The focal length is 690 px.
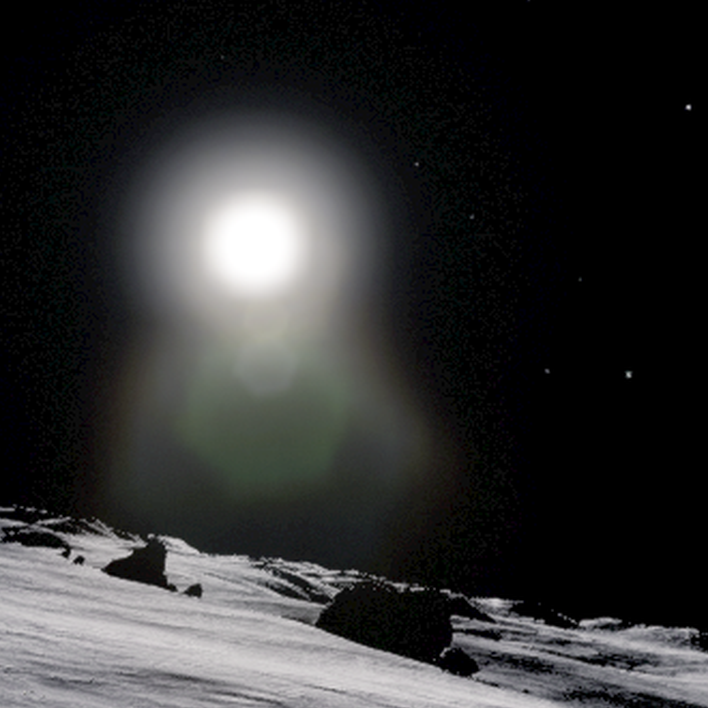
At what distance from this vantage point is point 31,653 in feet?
48.6

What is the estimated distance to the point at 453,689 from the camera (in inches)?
1116

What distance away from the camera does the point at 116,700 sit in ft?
35.4

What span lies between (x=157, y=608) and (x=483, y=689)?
23463 millimetres

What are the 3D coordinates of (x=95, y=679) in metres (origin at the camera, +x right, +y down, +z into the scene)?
(-5.03, 6.30, 12.65)

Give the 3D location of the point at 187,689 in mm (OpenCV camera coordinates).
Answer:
(-3363, 6670, 13221)

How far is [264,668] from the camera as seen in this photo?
2006cm

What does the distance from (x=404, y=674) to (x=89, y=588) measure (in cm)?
3284

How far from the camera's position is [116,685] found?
12.3 m

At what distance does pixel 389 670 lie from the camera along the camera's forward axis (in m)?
31.9

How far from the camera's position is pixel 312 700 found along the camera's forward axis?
1486cm

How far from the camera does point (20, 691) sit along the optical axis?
1004 centimetres

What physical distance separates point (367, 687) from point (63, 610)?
1918 centimetres

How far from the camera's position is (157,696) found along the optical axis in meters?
11.9

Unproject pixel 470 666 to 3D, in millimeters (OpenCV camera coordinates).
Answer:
(6431, 18683, 42092)
